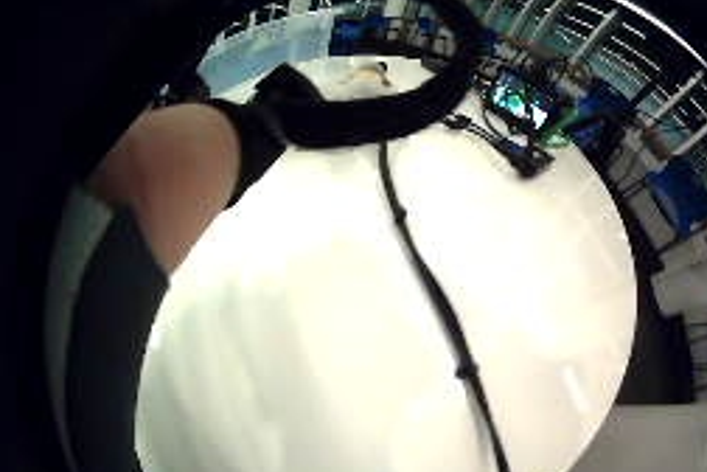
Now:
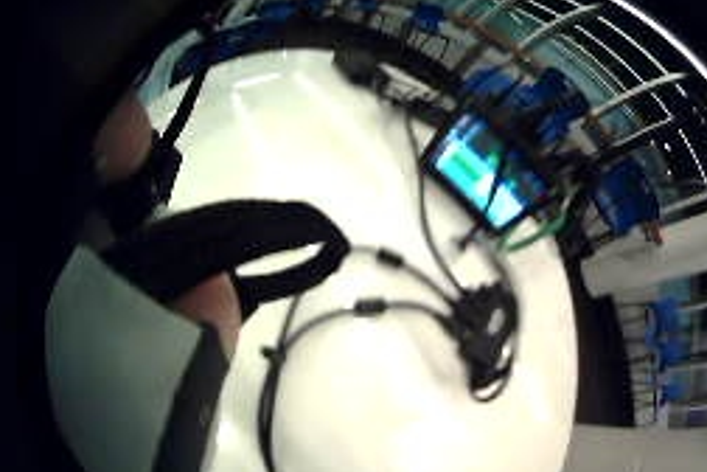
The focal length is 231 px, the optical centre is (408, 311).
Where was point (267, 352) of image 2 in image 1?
[395, 141]
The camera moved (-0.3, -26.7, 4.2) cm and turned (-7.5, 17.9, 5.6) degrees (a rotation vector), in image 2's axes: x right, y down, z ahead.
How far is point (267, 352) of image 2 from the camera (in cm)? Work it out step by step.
Same point in image 1: (395, 141)
Lens distortion: too large to triangulate
Depth by eye: about 14.7 cm
